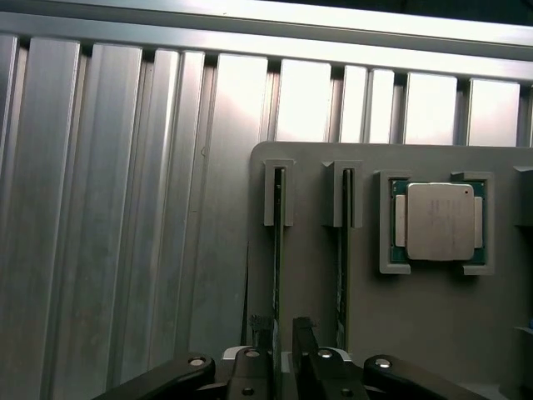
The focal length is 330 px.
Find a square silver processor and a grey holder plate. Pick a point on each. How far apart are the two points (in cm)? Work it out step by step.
Square silver processor: at (441, 216), depth ≈ 18.0 cm
Grey holder plate: at (441, 318), depth ≈ 19.2 cm
Offset in the image plane ≈ 6.1 cm
Depth offset = 19.2 − 18.0 = 1.2 cm
Straight-line distance = √(offset in the image plane² + depth offset²) = √(6.1² + 1.2²) = 6.2 cm
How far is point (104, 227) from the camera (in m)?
0.20
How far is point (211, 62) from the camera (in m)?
0.21
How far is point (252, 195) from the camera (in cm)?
19.9
